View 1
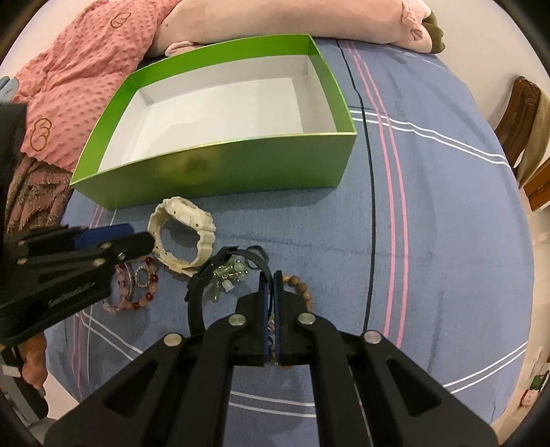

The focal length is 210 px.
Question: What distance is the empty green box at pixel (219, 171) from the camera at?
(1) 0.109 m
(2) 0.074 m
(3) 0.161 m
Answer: (3)

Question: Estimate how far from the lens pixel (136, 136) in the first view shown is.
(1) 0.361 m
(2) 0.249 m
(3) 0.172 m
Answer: (2)

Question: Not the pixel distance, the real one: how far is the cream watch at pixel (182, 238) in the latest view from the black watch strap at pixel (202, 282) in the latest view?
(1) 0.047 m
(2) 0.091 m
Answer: (2)

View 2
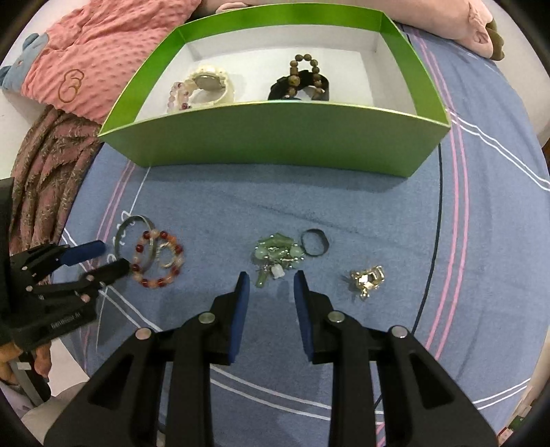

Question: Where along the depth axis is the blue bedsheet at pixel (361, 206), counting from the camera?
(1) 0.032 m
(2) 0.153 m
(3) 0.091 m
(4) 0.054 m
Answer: (2)

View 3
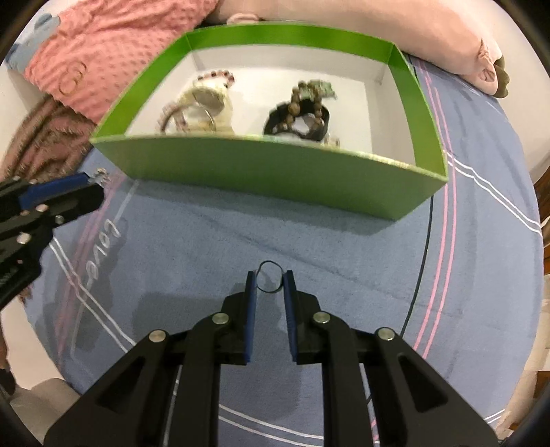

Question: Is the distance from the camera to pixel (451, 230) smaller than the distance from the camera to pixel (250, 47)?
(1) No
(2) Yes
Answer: (2)

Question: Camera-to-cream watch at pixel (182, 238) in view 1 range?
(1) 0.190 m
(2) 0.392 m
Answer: (1)

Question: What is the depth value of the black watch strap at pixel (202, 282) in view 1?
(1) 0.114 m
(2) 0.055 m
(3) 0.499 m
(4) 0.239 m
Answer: (1)

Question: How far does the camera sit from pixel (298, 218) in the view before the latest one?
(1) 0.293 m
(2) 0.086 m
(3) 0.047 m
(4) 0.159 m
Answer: (4)

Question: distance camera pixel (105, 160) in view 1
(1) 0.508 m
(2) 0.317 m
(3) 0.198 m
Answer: (3)

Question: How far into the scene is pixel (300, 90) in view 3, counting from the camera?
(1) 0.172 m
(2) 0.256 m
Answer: (1)

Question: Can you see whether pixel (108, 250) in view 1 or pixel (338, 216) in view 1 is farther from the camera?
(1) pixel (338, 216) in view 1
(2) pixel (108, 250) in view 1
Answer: (1)

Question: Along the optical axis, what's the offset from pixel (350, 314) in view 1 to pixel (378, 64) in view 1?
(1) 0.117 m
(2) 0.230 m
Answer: (1)

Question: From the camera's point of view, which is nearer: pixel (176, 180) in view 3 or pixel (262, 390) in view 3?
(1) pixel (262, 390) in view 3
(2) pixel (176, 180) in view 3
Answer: (1)

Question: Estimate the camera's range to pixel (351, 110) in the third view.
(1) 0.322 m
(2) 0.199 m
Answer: (2)

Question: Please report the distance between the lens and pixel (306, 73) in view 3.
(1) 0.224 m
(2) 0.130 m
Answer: (1)

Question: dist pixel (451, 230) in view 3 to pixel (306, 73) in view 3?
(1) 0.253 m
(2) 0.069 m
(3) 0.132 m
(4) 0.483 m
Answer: (1)

